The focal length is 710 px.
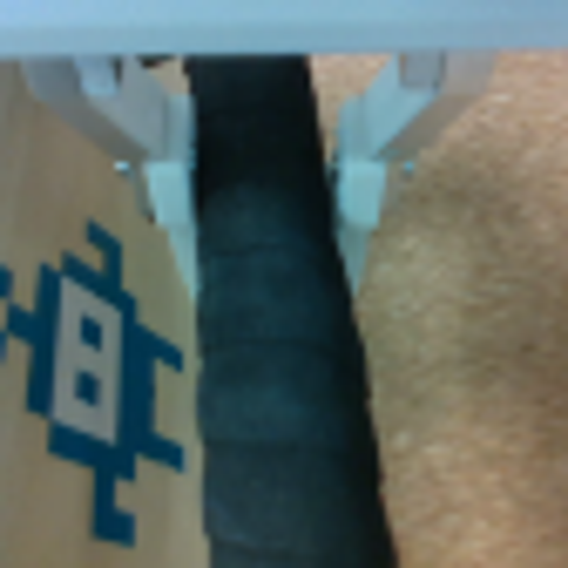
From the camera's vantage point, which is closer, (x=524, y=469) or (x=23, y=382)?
(x=23, y=382)

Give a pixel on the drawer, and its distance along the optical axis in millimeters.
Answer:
[84, 341], 161 millimeters

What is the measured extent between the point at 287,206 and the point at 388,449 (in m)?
0.15

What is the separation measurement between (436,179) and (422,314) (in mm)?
63

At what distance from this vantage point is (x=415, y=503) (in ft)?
0.84

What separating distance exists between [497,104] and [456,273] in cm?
8.1

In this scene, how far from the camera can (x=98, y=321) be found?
16.7 centimetres

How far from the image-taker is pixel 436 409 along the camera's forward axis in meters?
0.27

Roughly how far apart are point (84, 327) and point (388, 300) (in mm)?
158

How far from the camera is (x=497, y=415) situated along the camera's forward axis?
0.26 m

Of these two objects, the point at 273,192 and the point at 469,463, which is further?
the point at 469,463

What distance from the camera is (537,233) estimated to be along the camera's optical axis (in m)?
0.28

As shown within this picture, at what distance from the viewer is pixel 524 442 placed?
24.7 cm

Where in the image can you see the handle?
[273, 341]

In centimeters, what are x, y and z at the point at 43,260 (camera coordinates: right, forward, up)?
(-5.2, 15.2, 0.5)

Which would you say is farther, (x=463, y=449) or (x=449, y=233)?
(x=449, y=233)

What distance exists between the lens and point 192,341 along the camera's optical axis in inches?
8.21

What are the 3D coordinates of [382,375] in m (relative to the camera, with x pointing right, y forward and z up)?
(0.036, 0.281, -0.036)

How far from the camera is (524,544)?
0.23 meters
